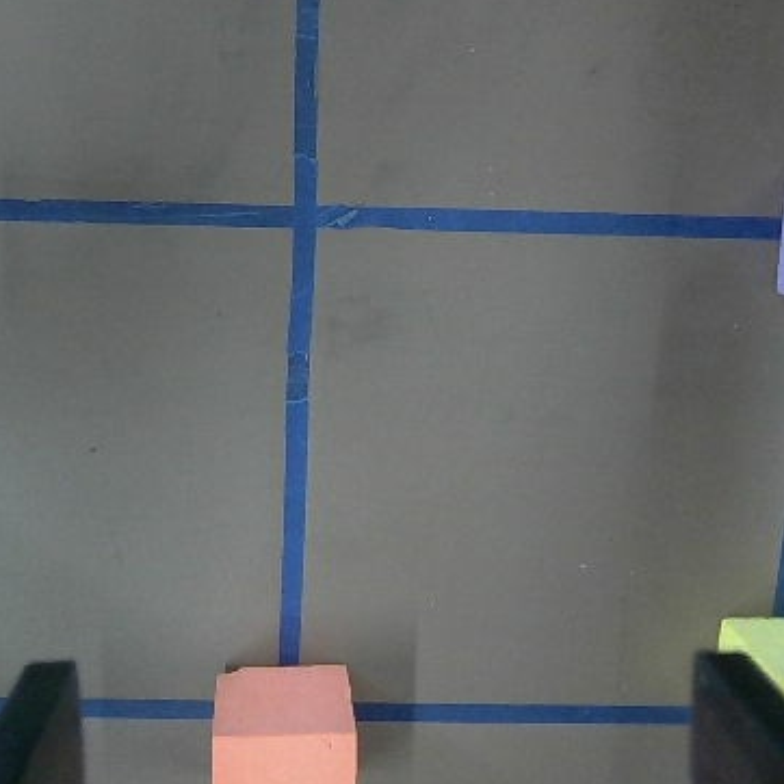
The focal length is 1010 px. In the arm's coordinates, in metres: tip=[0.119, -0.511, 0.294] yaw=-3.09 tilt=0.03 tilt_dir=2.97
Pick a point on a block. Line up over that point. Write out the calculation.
Block: at (284, 717)
Going straight down, the gripper lands at: (316, 367)
Error right in the picture ≈ -0.019 m
Error up in the picture ≈ -0.149 m
Picture right, in the arm's axes = (cos(yaw), sin(yaw)) = (cos(-3.09), sin(-3.09)) = (-0.999, -0.052)
Picture up, in the arm's axes = (-sin(yaw), cos(yaw)) = (0.052, -0.999)
Move = error right × picture right + error up × picture up = -0.019 × (-0.999, -0.052) + (-0.149) × (0.052, -0.999) = (0.011, 0.150) m
Goal = tip + move = (0.119, -0.511) + (0.011, 0.150) = (0.130, -0.361) m
Length of the move = √(0.011² + 0.150²) = 0.150 m
Already lined up (within 0.02 m)? 0.150 ≥ 0.02, so no
